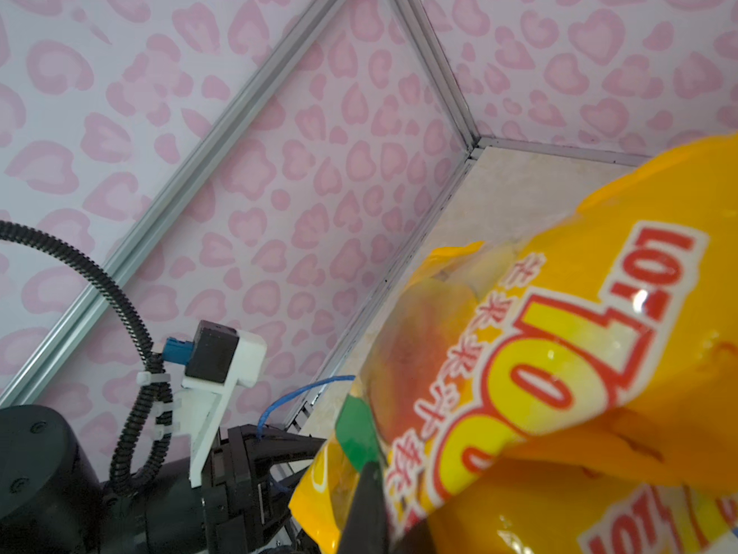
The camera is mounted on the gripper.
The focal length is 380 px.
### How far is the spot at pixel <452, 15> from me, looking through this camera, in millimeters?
618 mm

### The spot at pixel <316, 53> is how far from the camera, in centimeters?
60.0 cm

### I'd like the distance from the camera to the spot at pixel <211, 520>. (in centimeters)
22.7 cm

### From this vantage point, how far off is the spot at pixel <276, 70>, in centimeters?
54.3 cm

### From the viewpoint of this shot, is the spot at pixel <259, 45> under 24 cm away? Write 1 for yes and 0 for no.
0

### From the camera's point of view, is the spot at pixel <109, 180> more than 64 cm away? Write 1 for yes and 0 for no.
0

